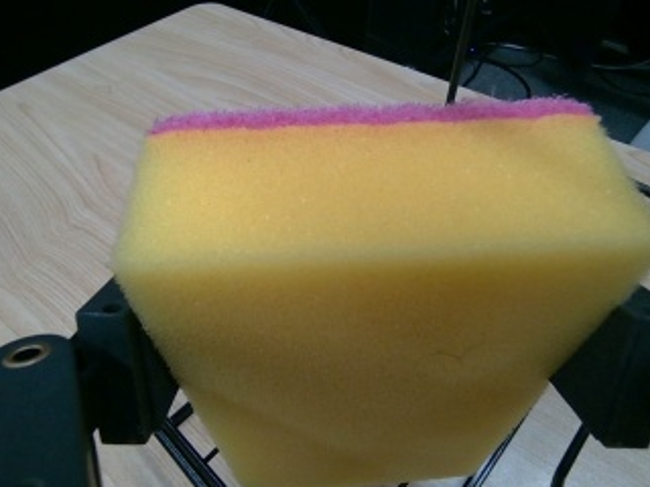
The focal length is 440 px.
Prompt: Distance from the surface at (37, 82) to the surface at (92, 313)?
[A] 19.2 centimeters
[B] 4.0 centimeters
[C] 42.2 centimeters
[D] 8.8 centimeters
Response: C

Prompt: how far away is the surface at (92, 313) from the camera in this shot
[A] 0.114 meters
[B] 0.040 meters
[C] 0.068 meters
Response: C

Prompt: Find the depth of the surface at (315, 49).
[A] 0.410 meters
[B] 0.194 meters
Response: A

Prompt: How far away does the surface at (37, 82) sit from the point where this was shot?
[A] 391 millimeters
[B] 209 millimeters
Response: A

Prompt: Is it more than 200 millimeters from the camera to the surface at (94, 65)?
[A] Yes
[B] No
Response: A

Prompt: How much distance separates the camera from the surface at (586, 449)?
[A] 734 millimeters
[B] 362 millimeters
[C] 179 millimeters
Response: C

